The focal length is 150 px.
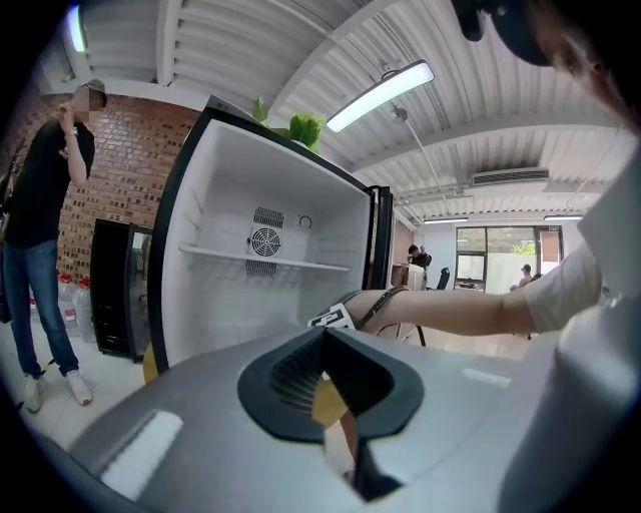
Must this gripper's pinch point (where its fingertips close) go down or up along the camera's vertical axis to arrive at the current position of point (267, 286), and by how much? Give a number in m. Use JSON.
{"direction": "down", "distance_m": 0.040}

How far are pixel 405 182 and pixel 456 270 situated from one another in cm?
302.5

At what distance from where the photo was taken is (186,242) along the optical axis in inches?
8.16

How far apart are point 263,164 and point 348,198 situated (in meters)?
0.224

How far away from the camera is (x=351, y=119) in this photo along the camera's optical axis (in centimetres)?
131.2

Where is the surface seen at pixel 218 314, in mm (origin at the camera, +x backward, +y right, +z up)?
(-341, -271, -158)

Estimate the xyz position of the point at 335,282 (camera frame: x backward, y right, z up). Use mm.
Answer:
(-425, 35, -79)

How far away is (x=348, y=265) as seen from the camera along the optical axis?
1.308ft

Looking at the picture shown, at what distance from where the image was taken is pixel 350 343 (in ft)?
0.272

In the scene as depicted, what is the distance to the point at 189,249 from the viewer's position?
0.183 metres

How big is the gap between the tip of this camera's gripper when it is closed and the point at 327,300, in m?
0.338

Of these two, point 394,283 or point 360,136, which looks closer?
point 394,283

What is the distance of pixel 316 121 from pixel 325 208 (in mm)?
262

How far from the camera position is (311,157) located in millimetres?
265

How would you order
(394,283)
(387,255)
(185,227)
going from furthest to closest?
(394,283), (387,255), (185,227)

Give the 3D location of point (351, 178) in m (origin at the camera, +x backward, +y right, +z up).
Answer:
(-0.332, 0.066, 0.176)

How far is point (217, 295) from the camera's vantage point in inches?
13.47

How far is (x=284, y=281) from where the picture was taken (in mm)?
459

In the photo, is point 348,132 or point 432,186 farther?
point 432,186

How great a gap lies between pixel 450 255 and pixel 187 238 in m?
5.312

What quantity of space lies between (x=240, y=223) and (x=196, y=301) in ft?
0.749

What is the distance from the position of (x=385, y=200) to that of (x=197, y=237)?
0.458 meters

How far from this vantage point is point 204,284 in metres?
0.322

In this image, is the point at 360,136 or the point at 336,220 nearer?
the point at 336,220

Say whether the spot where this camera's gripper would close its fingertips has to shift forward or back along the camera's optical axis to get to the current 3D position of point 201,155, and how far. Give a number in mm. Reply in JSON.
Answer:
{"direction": "forward", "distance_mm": 56}

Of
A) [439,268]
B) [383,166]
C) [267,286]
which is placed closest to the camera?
[267,286]

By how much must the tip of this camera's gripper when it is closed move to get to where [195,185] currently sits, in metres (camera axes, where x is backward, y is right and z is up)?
(-0.078, -0.207, 0.161)
